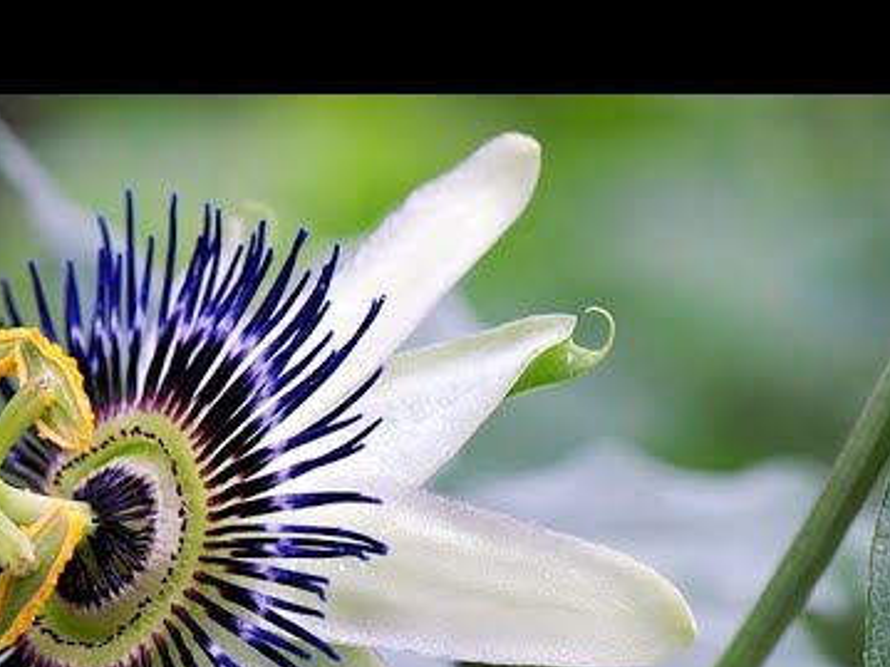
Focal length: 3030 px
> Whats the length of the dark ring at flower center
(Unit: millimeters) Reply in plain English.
Tip to tip, the dark ring at flower center measures about 12 mm.
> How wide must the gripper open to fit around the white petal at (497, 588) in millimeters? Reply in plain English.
The span of the white petal at (497, 588) from edge to edge is 11 mm.
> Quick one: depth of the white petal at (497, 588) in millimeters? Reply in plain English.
The white petal at (497, 588) is at a depth of 245 mm.
